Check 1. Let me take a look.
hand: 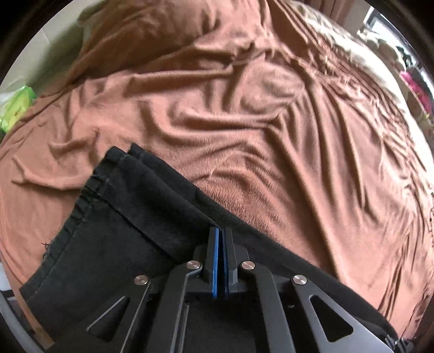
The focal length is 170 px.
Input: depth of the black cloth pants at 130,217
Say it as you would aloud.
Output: Twelve centimetres.
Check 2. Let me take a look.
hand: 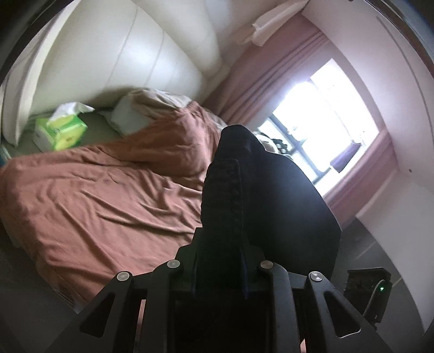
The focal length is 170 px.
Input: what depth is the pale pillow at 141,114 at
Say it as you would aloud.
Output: Forty-seven centimetres.
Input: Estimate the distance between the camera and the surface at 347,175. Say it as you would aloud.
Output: One hundred sixty-seven centimetres.
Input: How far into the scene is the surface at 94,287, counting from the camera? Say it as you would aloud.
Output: Seventeen centimetres.
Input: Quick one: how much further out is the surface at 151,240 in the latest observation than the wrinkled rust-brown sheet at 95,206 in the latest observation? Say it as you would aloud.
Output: Six centimetres.
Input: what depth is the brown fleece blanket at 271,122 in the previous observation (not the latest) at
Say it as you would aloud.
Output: Nineteen centimetres.
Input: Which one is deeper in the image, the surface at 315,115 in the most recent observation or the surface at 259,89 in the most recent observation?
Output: The surface at 315,115 in the most recent observation.
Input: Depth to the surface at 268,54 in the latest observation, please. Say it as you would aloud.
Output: One hundred twenty-seven centimetres.
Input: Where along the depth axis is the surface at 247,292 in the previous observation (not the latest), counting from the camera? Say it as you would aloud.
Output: Six centimetres.
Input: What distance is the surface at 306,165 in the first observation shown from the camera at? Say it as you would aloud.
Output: Eighteen centimetres.
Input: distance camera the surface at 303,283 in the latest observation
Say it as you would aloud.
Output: Six centimetres.
